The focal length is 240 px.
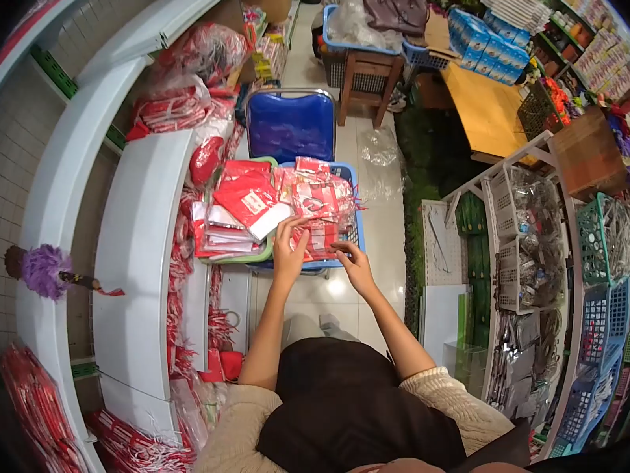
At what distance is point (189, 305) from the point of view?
0.90 metres

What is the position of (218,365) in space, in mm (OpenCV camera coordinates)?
(-454, 603, 956)

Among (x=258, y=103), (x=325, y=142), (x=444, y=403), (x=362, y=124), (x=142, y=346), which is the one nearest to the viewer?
(x=444, y=403)

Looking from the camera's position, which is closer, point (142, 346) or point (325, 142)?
point (142, 346)

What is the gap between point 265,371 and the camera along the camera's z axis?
390 mm

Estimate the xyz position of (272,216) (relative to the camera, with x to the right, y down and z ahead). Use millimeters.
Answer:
(-140, -67, 789)

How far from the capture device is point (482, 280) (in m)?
1.20

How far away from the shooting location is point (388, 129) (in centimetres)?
161.2

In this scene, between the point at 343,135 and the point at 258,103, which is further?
the point at 343,135

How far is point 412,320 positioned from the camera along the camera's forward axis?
129.7 centimetres

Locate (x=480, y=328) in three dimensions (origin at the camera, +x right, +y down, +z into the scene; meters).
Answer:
(1.017, 0.563, 1.158)

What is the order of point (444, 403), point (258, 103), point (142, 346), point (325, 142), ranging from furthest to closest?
point (325, 142) > point (258, 103) > point (142, 346) > point (444, 403)

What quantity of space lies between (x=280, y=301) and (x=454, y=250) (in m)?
1.32

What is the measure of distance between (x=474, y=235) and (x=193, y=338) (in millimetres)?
1576

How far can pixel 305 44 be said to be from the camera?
1.77 metres

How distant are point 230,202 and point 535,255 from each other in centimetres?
129.4

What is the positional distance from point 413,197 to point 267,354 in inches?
54.31

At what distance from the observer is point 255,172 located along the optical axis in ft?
2.83

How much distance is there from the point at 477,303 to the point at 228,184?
58.93 inches

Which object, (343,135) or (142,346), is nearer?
(142,346)

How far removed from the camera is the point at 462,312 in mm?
1212

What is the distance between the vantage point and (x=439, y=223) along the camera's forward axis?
4.584ft

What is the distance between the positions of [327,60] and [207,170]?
953mm
